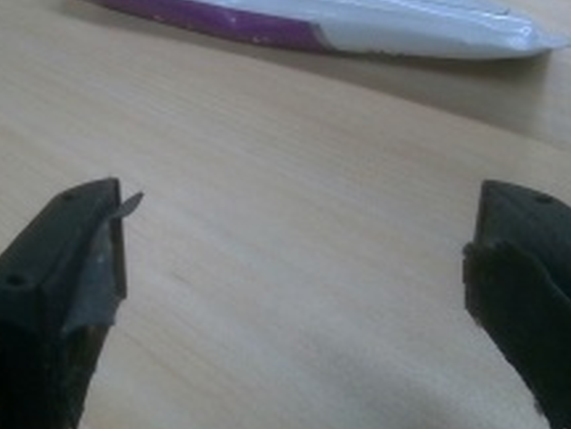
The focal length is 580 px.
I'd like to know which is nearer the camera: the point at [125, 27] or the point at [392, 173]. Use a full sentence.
Looking at the point at [125, 27] and the point at [392, 173], the camera sits closer to the point at [392, 173].
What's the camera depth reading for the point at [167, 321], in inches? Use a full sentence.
Measured from the camera, the point at [167, 321] is 6.1 inches away.
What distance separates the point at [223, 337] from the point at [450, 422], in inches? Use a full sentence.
distance from the point at [223, 337] to the point at [450, 422] is roughly 2.3 inches
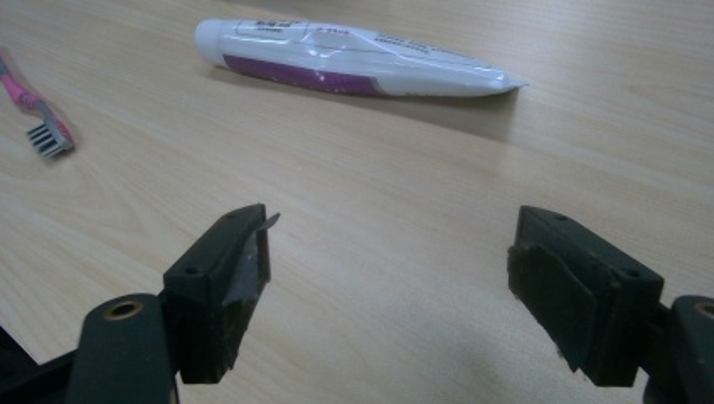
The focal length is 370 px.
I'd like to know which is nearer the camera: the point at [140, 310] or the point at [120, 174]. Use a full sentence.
Looking at the point at [140, 310] and the point at [120, 174], the camera sits closer to the point at [140, 310].
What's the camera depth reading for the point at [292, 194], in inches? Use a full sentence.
Measured from the camera, the point at [292, 194] is 7.1 inches away.
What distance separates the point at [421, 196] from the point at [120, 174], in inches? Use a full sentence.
distance from the point at [421, 196] to the point at [120, 174] is roughly 6.5 inches
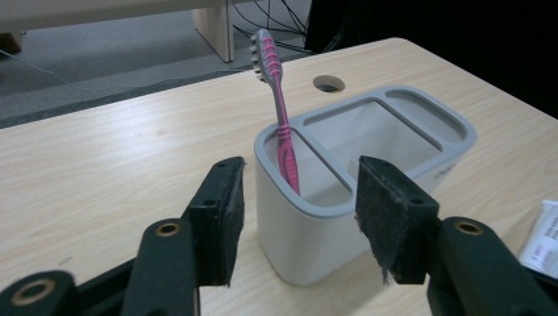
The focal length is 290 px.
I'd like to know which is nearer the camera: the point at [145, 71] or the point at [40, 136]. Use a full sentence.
Looking at the point at [145, 71] and the point at [40, 136], the camera sits closer to the point at [40, 136].
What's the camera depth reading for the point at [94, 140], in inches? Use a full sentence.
Measured from the camera, the point at [94, 140] is 12.8 inches away.
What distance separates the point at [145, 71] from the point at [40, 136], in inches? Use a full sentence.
distance from the point at [145, 71] to the point at [40, 136] is roughly 58.1 inches
